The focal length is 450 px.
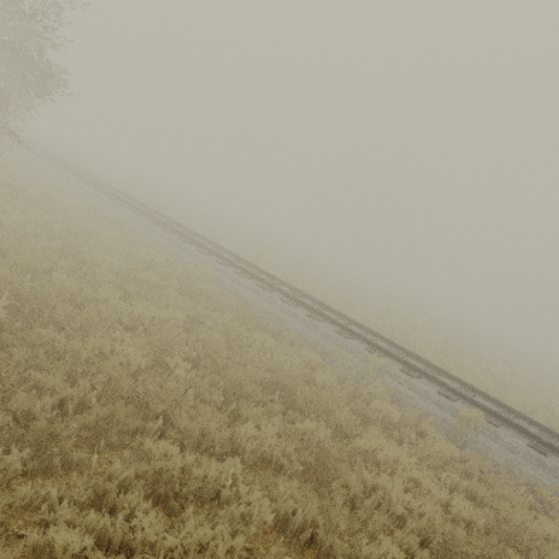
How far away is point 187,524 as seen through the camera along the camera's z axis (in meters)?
3.52

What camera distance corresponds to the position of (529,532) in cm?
586

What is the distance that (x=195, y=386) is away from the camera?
22.1ft

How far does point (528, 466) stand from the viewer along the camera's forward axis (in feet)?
27.9

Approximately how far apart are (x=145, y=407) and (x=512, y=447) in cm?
760

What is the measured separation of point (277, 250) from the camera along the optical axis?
31986 mm

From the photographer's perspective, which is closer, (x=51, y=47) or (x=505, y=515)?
(x=505, y=515)

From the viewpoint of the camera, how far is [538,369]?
91.2 feet

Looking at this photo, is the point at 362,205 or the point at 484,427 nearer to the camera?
the point at 484,427

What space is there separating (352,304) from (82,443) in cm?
1700

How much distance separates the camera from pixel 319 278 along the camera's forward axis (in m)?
25.3

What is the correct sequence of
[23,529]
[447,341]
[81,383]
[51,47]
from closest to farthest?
[23,529]
[81,383]
[51,47]
[447,341]

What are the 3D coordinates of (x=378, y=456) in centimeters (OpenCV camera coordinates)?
(141, 252, 621)

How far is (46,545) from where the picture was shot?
337 centimetres

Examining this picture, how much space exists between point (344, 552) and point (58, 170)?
2303 centimetres

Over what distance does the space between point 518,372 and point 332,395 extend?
17629 mm

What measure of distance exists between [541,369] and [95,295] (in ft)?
99.8

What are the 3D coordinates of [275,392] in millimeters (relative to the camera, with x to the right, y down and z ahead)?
(-53, 1903, 7448)

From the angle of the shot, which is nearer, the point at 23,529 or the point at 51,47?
the point at 23,529

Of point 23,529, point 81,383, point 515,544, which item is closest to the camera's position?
point 23,529

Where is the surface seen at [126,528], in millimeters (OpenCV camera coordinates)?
(-1263, 2069, 3613)

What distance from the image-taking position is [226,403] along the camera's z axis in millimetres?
7039
